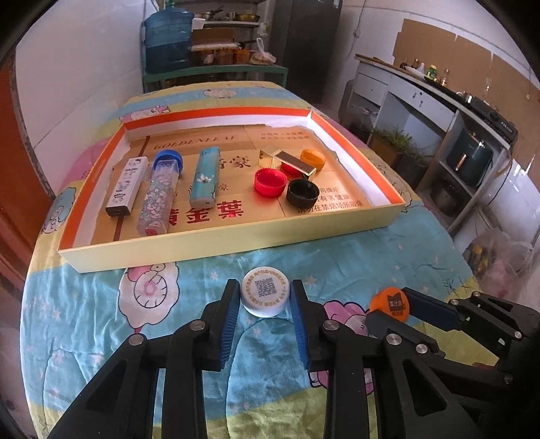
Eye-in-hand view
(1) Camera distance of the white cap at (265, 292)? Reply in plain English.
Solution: The white cap at (265, 292) appears at a camera distance of 11.7 cm.
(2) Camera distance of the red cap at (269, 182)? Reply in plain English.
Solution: The red cap at (269, 182) appears at a camera distance of 20.0 cm.
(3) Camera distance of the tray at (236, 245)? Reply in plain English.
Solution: The tray at (236, 245) appears at a camera distance of 14.2 cm.
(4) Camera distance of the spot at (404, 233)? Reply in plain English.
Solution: The spot at (404, 233) appears at a camera distance of 18.9 cm.
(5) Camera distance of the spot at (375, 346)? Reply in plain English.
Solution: The spot at (375, 346) appears at a camera distance of 6.7 cm.
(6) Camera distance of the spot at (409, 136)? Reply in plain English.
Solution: The spot at (409, 136) appears at a camera distance of 107.3 cm.
